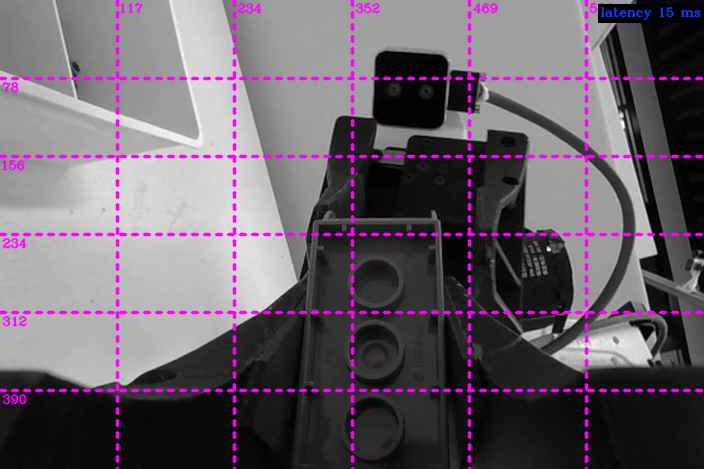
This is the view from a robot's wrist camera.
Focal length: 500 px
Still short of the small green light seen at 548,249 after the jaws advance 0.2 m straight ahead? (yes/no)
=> No.
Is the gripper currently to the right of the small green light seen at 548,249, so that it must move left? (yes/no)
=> No.
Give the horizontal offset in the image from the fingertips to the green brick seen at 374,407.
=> 0.002 m to the left.
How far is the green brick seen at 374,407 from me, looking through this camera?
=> 0.111 m.
